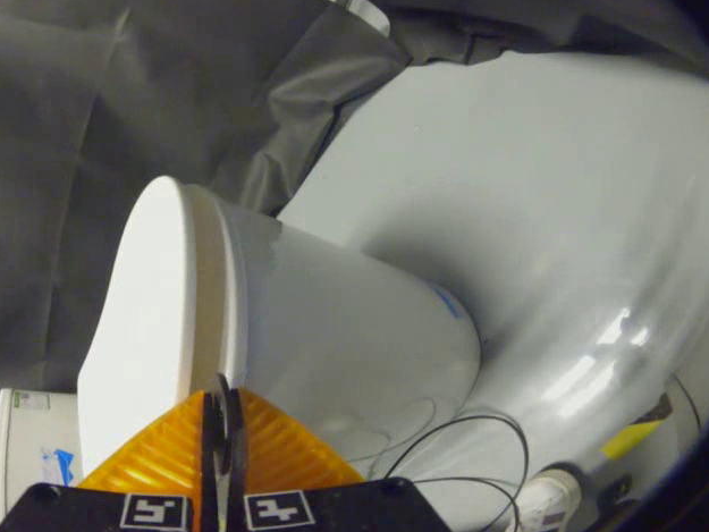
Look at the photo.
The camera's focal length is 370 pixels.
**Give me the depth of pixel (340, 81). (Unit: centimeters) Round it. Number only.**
78

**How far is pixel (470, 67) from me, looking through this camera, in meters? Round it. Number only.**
0.58

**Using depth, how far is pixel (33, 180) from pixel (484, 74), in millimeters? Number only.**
1002

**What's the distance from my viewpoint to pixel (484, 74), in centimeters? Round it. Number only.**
55

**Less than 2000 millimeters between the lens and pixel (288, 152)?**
yes

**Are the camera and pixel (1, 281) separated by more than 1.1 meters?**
no

